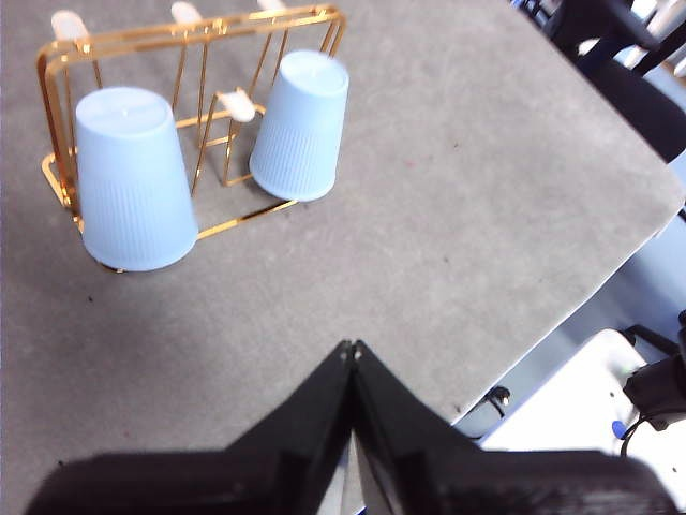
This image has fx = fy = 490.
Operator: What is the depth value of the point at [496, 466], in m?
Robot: That's 0.055m.
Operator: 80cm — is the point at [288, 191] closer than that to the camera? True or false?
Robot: True
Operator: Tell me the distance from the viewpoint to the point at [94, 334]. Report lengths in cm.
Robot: 37.9cm from the camera.
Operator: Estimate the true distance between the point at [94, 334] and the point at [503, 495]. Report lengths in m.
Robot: They're about 0.392m apart.
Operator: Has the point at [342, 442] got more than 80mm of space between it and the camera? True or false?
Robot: True
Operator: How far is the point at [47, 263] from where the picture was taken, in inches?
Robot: Looks like 15.5in.
